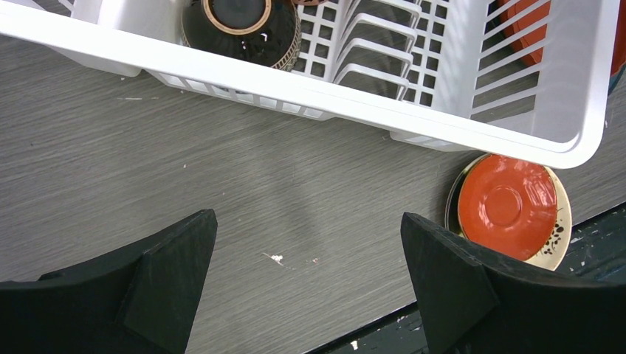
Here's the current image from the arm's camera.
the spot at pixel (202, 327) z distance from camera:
12.0 inches.
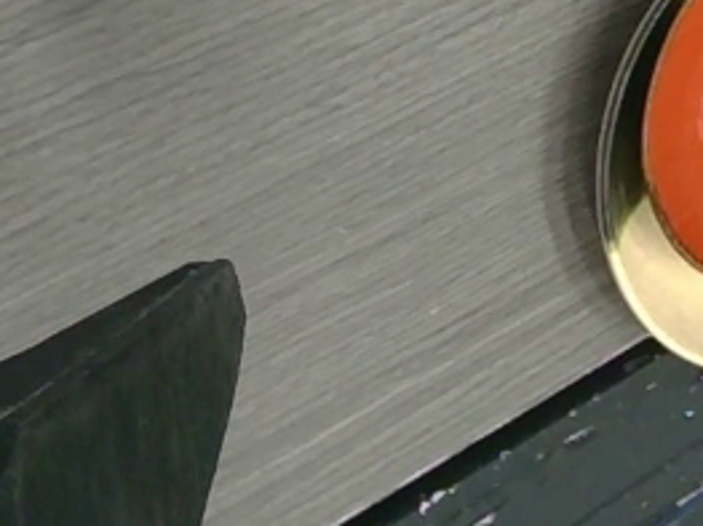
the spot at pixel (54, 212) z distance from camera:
11.5 inches.
